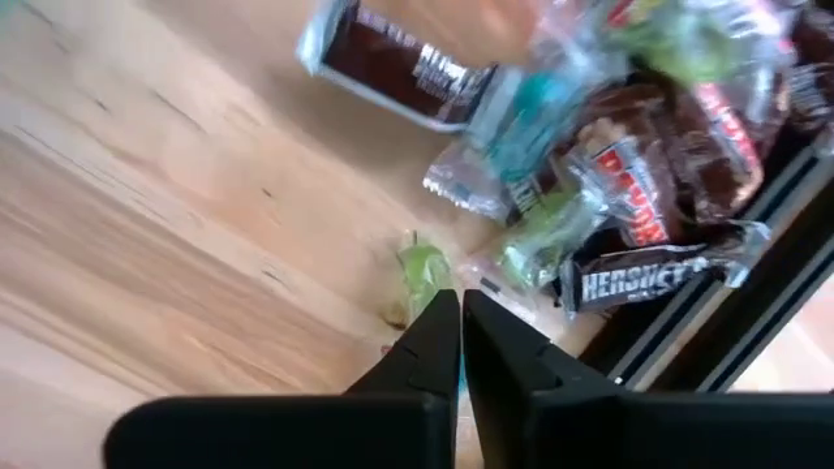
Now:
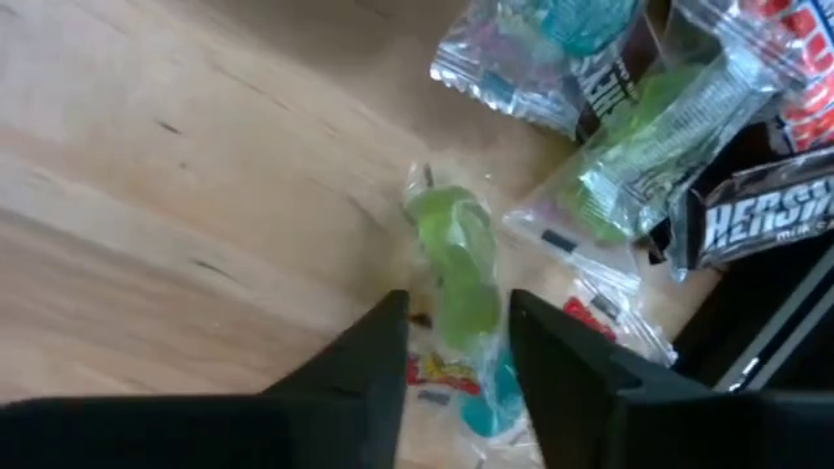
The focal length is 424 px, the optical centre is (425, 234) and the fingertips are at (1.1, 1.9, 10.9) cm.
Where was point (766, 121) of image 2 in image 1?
[618, 227]
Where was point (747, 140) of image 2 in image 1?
[608, 236]
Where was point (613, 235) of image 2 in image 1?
[522, 285]
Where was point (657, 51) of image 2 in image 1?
[557, 179]
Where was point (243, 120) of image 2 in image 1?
[311, 194]
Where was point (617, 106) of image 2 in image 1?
[533, 207]
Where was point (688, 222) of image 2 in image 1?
[573, 282]
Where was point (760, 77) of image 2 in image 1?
[601, 206]
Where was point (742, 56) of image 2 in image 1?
[592, 194]
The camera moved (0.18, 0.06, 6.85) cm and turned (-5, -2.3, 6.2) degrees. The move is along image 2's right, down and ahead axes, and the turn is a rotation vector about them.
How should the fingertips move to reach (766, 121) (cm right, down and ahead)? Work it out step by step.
Same point in image 1: (618, 227)
Lens distortion: small
With the camera's turn undone = (618, 227) rotated by (5, 2.3, -6.2) degrees = (636, 167)
Parallax in x = 636 - 766 = -130 px
Pixels from centre = 636 - 425 = 211 px
Depth = (focal length * move right - pixels from centre * move ahead) / parallax = (424 * 0.18 - 211 * 6.85) / (-130) = (76.32 - 1445.35) / (-130) = -1369.03 / (-130) = 10.5 cm
Right of the camera ~ 8.6 cm
Down from the camera ~ -2.8 cm
From the fingertips = (right, down, depth) - fingertips = (8.6, -2.8, 10.5) - (1.1, 1.9, 10.9) = (7.5, -4.7, -0.4) cm
Is that point where the fingertips would close? no
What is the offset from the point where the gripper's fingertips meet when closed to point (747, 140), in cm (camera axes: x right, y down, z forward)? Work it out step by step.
Same point in image 1: (608, 236)
Lens distortion: small
With the camera's turn undone = (608, 236) rotated by (5, 2.3, -6.2) degrees = (627, 177)
Parallax in x = 627 - 747 = -120 px
Pixels from centre = 627 - 425 = 202 px
Depth = (focal length * move right - pixels from centre * move ahead) / parallax = (424 * 0.18 - 202 * 6.85) / (-120) = (76.32 - 1383.7) / (-120) = -1307.38 / (-120) = 10.9 cm
Right of the camera = (x - centre x) * depth / focal length = (747 - 425) * 10.9 / 424 = 8.3 cm
Down from the camera = (y - centre y) * depth / focal length = (140 - 234) * 10.9 / 424 = -2.4 cm
From the fingertips = (right, down, depth) - fingertips = (8.3, -2.4, 10.9) - (1.1, 1.9, 10.9) = (7.2, -4.3, 0.0) cm
Is that point where the fingertips would close? no
